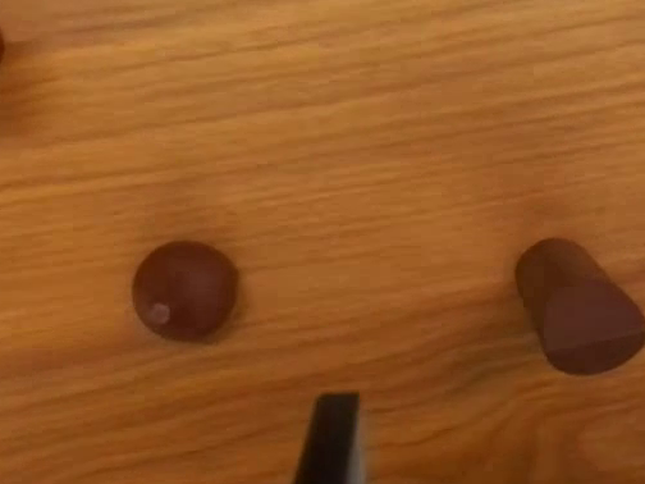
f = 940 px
Q1. How far is the spot at (589,161) from where the picture was taken, in cm? Leave out the unit.
A1. 30.6

Q2. For this image, determine the depth of the spot at (369,185). [cm] Leave out the unit.
A2. 31.7

Q3. Report the point-to-point distance between the spot at (589,161) and the spot at (369,185). [cm] Leave out the unit.
A3. 7.4

Q4. What distance is the spot at (274,190) from the camera at, in cm? Leave out the unit.
A4. 32.2

Q5. Could you work out the distance between the spot at (205,153) and the spot at (511,471), in cm? Leave out the unit.
A5. 15.3

Q6. Tell me if the spot at (511,471) is farther away than the spot at (319,428).
A6. yes

Q7. Depth estimate for the spot at (142,288), please. [cm] Leave out the unit.
A7. 30.6

